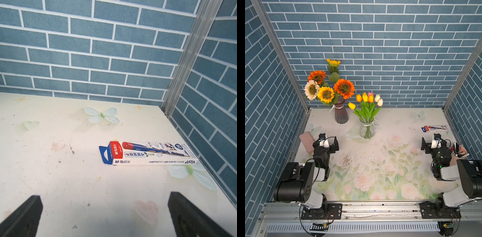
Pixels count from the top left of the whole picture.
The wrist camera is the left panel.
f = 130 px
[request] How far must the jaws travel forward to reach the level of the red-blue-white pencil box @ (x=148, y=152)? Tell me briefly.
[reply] About 0.163m.
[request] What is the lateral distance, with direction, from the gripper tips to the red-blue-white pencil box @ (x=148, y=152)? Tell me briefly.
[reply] Looks like 0.096m right.
